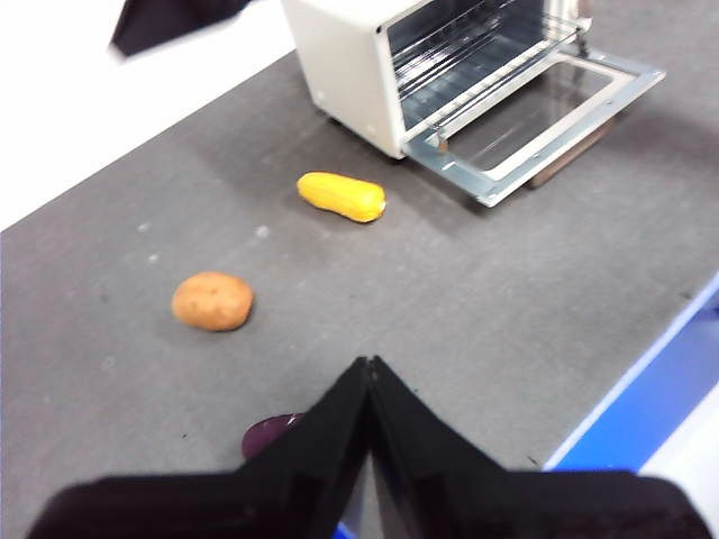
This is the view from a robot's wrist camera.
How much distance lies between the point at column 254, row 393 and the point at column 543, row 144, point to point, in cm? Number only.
41.6
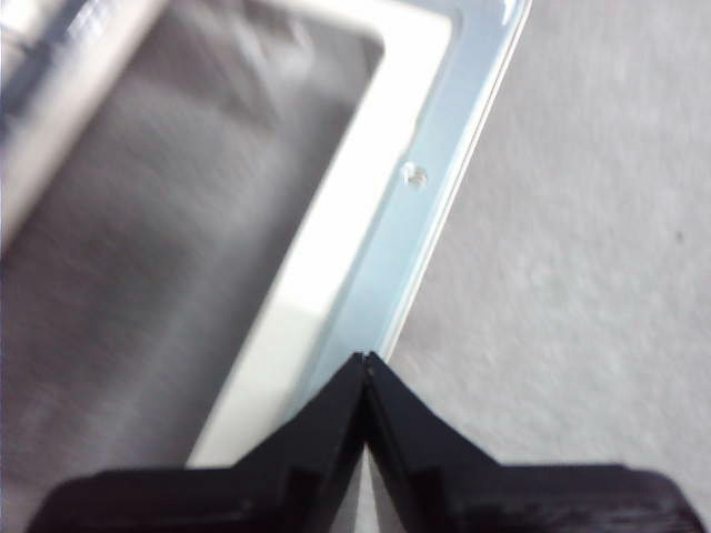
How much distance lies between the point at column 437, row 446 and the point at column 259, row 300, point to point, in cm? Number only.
13.6
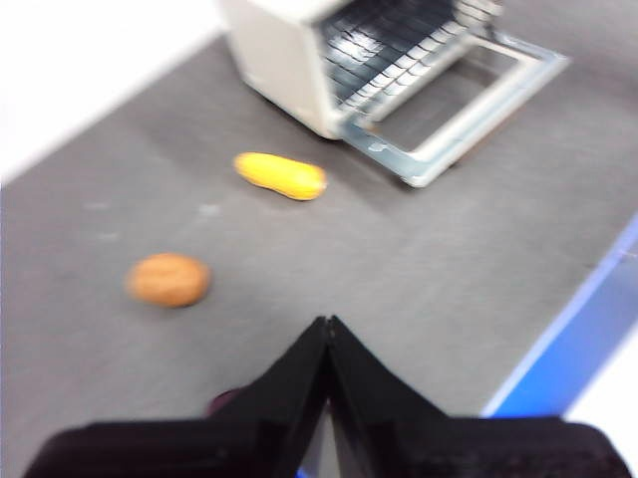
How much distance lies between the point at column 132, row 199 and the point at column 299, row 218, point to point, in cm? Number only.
26.5
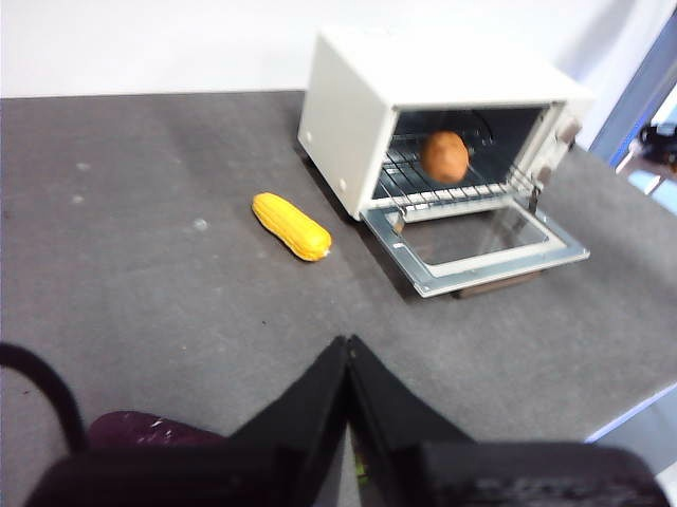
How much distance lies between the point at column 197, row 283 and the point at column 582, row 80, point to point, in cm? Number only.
132.5
